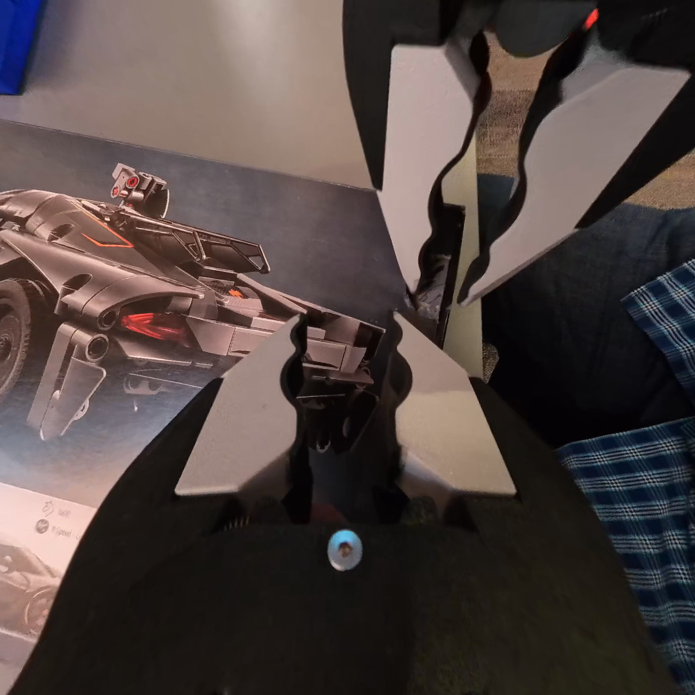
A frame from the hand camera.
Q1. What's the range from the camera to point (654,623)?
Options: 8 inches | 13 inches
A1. 8 inches

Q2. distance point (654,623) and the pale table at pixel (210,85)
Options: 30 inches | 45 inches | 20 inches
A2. 20 inches

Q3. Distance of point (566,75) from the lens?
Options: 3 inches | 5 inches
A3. 3 inches

